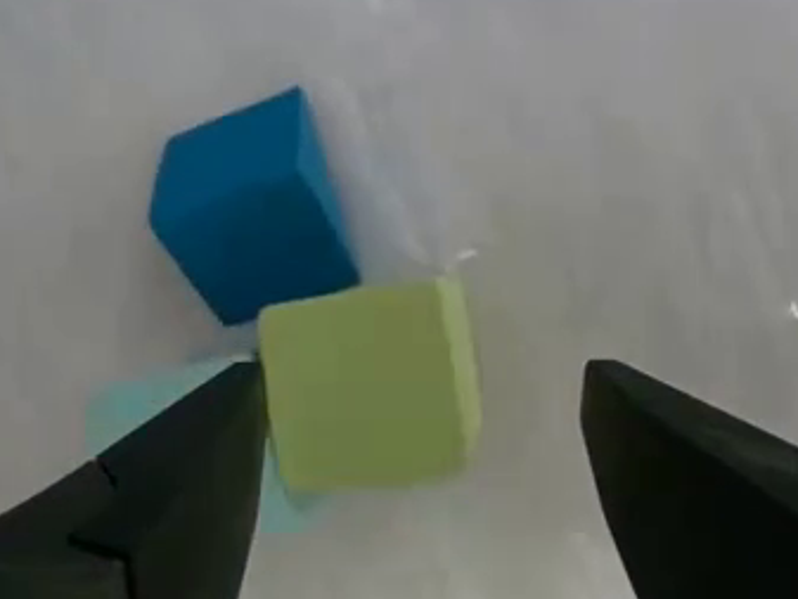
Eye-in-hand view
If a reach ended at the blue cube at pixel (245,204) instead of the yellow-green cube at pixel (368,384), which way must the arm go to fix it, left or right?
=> right
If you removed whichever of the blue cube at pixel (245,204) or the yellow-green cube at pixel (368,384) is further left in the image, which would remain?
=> the yellow-green cube
